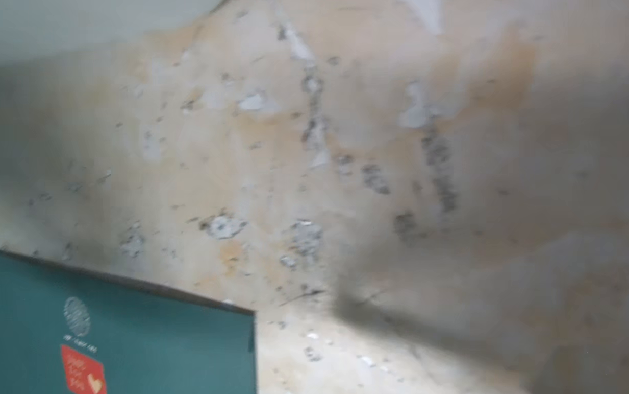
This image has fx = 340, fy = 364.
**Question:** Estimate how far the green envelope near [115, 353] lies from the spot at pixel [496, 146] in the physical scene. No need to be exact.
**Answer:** Approx. 20 cm

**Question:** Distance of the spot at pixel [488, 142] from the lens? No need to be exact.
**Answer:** Approx. 9 cm

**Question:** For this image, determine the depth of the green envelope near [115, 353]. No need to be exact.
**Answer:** Approx. 18 cm

